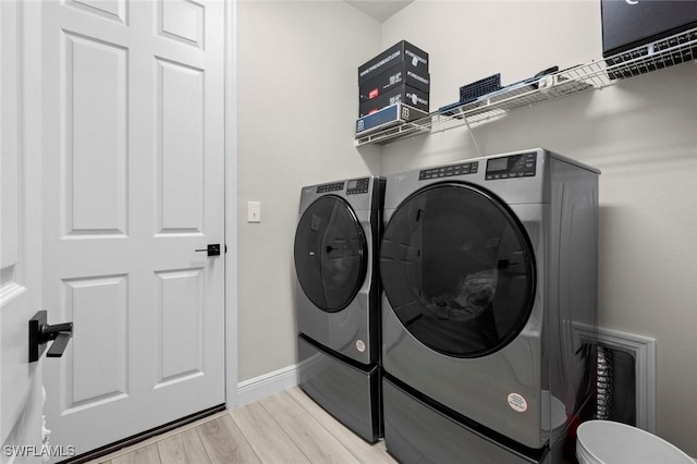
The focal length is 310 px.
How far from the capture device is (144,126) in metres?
1.51

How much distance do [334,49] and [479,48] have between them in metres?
0.98

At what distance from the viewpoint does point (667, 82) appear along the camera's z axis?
1265mm

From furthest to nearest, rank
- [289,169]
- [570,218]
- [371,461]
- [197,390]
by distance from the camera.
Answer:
[289,169] > [197,390] > [371,461] > [570,218]

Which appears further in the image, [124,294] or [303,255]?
[303,255]

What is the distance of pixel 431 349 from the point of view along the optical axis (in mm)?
1175

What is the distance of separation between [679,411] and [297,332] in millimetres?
1825

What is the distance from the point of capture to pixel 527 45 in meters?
1.68

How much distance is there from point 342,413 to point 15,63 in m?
1.72

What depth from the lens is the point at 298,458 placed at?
1.39 metres

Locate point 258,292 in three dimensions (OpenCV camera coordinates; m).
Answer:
(-0.55, 0.37, 1.89)

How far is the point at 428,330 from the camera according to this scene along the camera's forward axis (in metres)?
1.18

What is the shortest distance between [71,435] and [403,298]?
155 cm

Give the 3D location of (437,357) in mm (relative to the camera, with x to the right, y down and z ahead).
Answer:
(330, 467, 1155)

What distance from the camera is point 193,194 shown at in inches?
65.0

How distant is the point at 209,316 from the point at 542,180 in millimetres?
1667

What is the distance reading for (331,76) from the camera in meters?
2.23

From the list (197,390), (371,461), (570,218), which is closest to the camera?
(570,218)

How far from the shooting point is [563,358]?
104 cm

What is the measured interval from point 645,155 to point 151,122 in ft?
7.37

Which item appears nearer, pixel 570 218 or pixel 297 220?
pixel 570 218

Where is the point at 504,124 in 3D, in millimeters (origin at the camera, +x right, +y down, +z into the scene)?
(893, -613, 1778)
